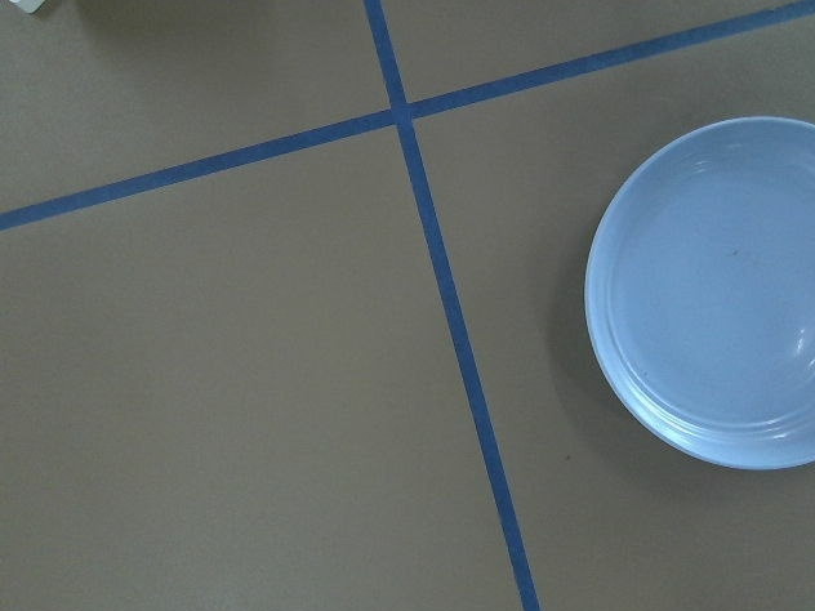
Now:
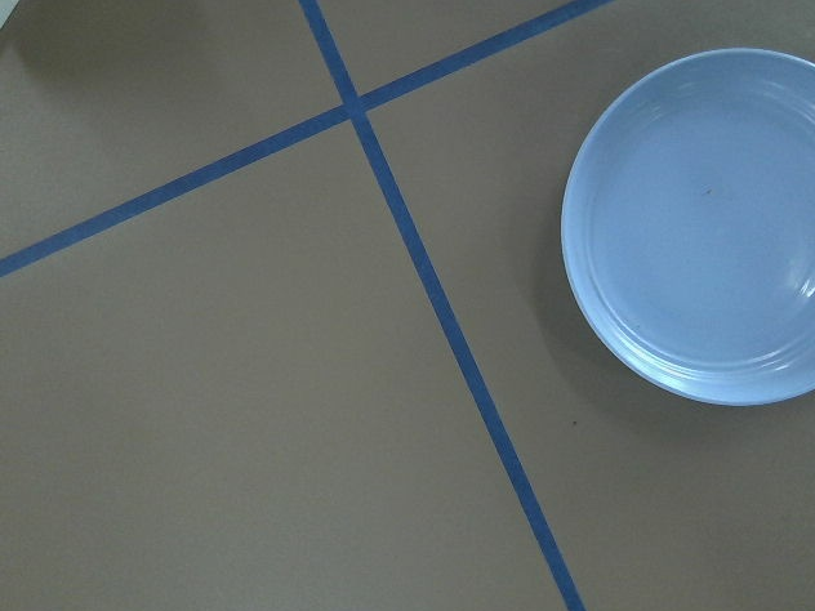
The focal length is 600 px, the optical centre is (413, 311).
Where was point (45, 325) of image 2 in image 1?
[62, 278]
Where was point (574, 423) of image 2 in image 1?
[567, 457]
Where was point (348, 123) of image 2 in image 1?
[393, 128]
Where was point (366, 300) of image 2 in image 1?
[383, 305]
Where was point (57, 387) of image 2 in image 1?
[64, 341]
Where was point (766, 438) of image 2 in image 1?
[752, 502]
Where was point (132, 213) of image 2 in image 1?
[165, 181]
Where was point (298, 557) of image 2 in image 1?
[275, 546]
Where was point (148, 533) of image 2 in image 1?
[132, 498]
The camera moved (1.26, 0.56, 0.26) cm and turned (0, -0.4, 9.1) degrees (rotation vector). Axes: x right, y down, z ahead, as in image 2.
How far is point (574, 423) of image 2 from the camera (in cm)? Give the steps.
Match in image 1: (567, 457)
Lens distortion: small
Corrected for the turn = (567, 457) rotated by (0, 0.4, -9.1) degrees = (593, 431)
Parallax in x = 593 - 574 = 19 px
Pixels from centre = 593 - 413 = 180 px
Depth = (focal length · move right - pixels from centre · move ahead) / parallax = (600 · 1.26 - 180 · 0.26) / 19 = (756 - 46.8) / 19 = 709.2 / 19 = 37.3 cm
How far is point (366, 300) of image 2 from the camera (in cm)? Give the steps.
Match in image 1: (383, 305)
Lens distortion: small
Corrected for the turn = (383, 305) rotated by (0, 0.4, -9.1) degrees = (387, 309)
Parallax in x = 387 - 366 = 21 px
Pixels from centre = 387 - 413 = -26 px
Depth = (focal length · move right - pixels from centre · move ahead) / parallax = (600 · 1.26 - (-26) · 0.26) / 21 = (756 - (-6.76)) / 21 = 762.76 / 21 = 36.3 cm
